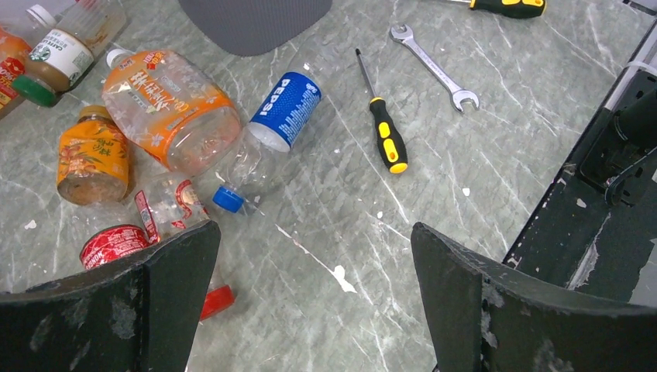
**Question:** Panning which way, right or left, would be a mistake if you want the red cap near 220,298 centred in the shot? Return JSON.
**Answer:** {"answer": "right"}

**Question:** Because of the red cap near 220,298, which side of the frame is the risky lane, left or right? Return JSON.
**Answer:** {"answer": "left"}

